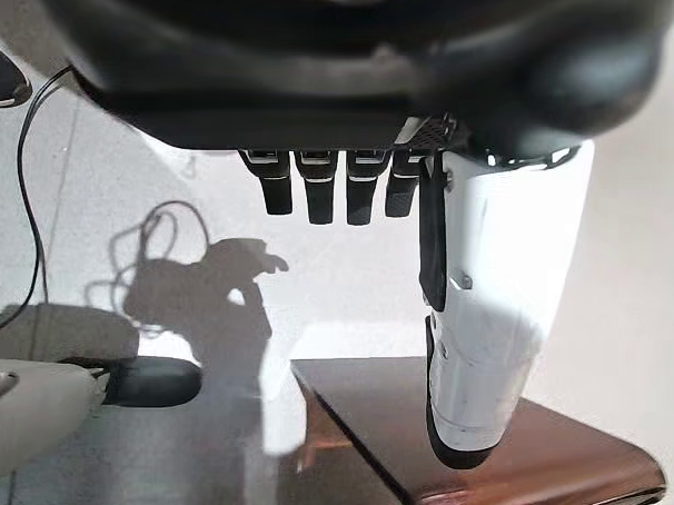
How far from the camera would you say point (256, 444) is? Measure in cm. 46.6 centimetres
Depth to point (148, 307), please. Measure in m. 0.439 metres
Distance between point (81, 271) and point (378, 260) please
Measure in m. 0.384 metres
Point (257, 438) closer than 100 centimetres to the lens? yes
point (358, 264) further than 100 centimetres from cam no
